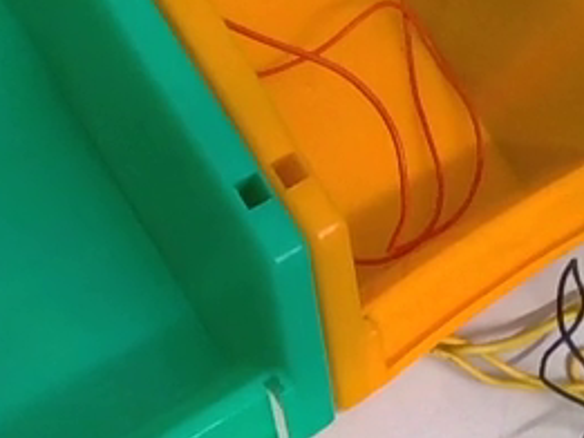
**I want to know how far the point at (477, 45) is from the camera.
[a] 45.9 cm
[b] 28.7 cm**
b

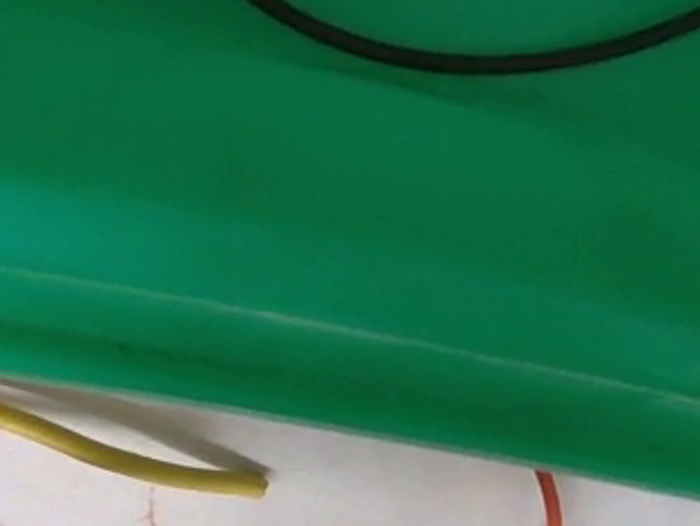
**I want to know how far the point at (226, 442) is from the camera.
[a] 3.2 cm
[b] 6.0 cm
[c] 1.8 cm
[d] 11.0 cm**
d

